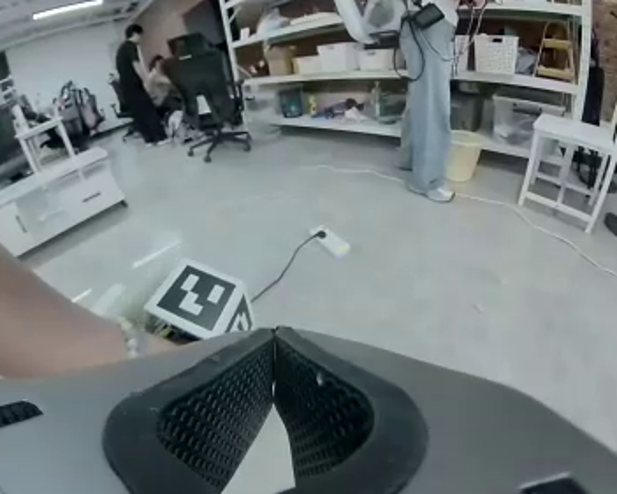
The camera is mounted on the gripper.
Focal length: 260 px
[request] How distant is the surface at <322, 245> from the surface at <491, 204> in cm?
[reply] 92
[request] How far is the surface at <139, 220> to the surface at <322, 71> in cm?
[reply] 173
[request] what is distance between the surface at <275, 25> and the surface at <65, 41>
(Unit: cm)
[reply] 521
